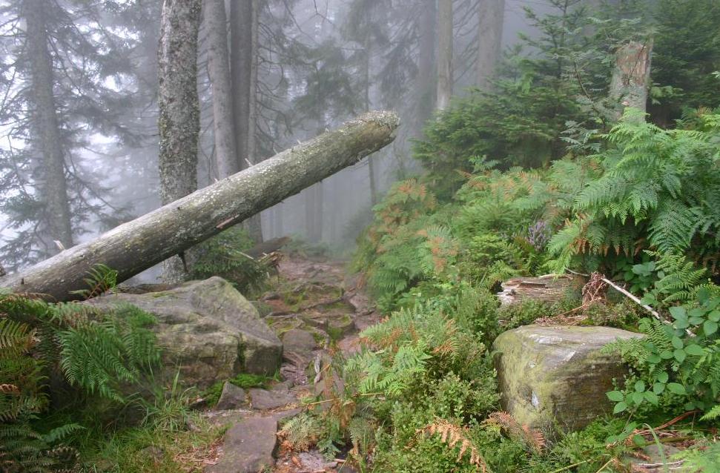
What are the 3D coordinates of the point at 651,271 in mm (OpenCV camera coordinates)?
(2459, 297, 3506)

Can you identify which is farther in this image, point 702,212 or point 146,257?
point 146,257

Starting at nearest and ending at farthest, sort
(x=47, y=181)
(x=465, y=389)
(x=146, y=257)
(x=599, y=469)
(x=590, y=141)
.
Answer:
(x=599, y=469)
(x=465, y=389)
(x=146, y=257)
(x=590, y=141)
(x=47, y=181)

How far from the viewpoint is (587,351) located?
3008mm

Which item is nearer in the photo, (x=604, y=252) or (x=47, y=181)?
(x=604, y=252)

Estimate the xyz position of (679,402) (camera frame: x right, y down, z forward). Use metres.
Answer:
(2.11, 1.10, 2.74)

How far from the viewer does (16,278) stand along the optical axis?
4.75 meters

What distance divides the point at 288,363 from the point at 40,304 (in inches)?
114

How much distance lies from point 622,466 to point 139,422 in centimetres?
394

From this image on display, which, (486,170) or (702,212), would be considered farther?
(486,170)

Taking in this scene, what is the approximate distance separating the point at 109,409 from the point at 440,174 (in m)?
7.45

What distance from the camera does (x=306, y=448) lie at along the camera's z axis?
3.54 meters

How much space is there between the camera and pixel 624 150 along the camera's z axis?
141 inches

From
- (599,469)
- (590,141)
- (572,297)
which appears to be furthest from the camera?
(590,141)

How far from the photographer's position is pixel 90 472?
3205 millimetres

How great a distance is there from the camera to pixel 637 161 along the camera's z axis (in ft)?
11.9

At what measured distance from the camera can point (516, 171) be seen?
287 inches

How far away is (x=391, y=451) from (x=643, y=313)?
8.00 ft

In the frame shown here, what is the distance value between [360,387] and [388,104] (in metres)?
19.9

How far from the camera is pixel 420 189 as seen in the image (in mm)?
8906

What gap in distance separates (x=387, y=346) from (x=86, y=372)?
2.59m

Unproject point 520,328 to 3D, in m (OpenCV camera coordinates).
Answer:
(1.39, 0.80, 3.61)

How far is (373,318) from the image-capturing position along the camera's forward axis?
726 cm
